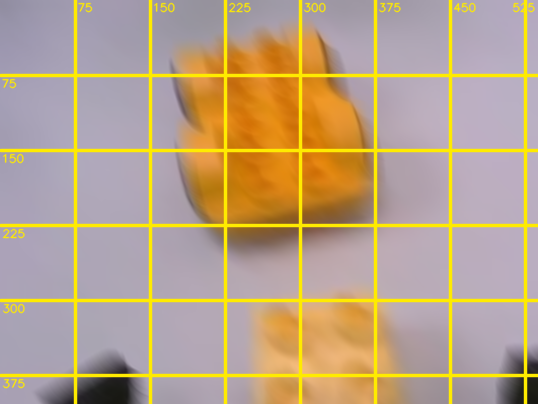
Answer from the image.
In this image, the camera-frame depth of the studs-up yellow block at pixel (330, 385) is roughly 9.6 cm.
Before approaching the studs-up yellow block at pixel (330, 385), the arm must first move 0.2 cm to the right and 0.2 cm down.
